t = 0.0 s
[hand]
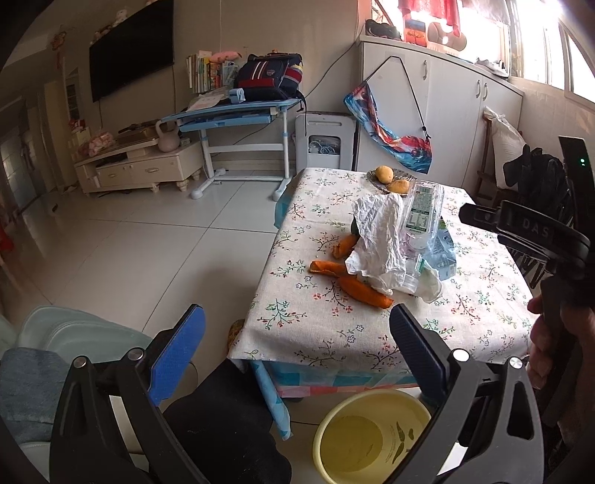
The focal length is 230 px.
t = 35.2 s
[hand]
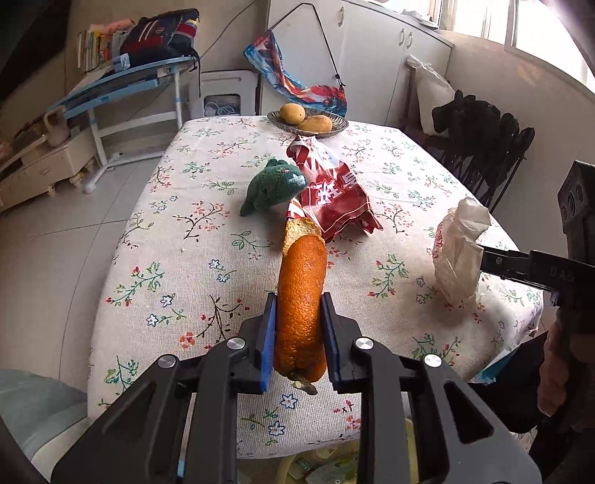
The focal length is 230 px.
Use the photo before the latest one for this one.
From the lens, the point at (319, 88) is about 127.2 cm away.
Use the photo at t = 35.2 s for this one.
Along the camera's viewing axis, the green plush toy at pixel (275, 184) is 18.5 cm out.
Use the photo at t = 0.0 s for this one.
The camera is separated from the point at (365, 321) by 26.2 cm.
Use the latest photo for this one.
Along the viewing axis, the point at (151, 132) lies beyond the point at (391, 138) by 71.2 cm.
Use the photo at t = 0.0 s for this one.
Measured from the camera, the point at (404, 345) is 9.2 cm away.
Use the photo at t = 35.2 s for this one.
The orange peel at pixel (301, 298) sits 10.9 cm from the camera.
